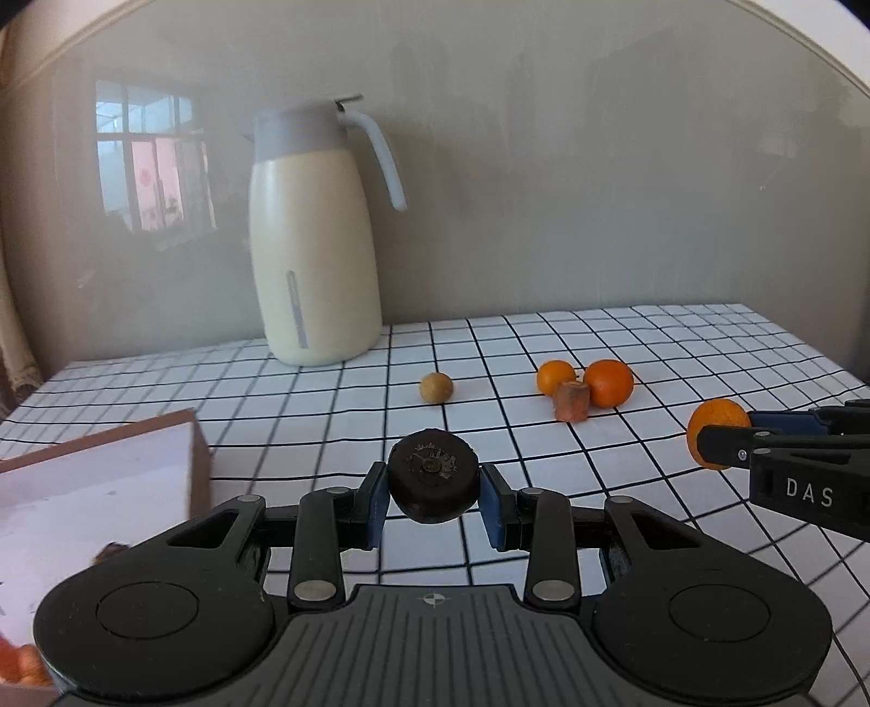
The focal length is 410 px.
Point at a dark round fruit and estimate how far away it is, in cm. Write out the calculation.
Pixel: (433, 475)
Edges: (430, 429), (435, 523)
Size in the image = √((435 − 430)² + (523 − 429)²) = 94 px
Actual size ≈ 3.3 cm
Depth = focal length × actual size / size in the image = 410 × 3.3 / 94 = 14.4 cm
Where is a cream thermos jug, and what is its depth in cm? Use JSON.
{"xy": [312, 249], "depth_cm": 36.2}
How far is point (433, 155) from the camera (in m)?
0.43
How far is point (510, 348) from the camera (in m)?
0.43
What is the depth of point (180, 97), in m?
0.36
